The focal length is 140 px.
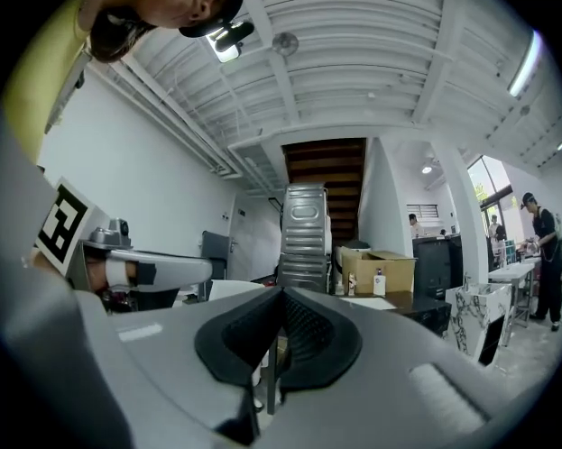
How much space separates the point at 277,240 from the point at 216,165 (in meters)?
3.38

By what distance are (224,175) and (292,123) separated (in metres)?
1.65

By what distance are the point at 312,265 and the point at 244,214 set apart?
7.939 feet

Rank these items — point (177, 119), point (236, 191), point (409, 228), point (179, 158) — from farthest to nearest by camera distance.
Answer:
point (236, 191), point (179, 158), point (177, 119), point (409, 228)

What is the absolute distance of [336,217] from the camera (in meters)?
2.61

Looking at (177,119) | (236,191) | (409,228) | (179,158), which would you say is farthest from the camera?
(236,191)

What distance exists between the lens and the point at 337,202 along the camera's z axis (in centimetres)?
244.0

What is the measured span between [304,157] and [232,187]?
169.2 centimetres

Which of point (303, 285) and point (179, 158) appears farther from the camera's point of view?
point (179, 158)

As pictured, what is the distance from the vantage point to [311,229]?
4.642ft

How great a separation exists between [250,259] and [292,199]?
8.282ft

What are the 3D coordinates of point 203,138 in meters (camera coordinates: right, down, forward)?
(-1.060, -1.165, 1.532)

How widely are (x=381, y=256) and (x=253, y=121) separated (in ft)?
7.50

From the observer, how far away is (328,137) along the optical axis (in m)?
1.55

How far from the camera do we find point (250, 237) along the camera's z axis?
3.58 metres

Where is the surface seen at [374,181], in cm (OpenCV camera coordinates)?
(139.7, -63.6, 174.5)

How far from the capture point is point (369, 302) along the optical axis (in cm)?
71.1

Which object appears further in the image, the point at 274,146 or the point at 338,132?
the point at 274,146

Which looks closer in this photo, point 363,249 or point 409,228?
point 409,228

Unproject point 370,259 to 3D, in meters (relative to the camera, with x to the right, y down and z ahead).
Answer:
(0.998, 0.394, 1.347)

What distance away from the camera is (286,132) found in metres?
1.56

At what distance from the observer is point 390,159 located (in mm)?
1270

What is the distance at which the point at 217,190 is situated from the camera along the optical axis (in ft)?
8.18
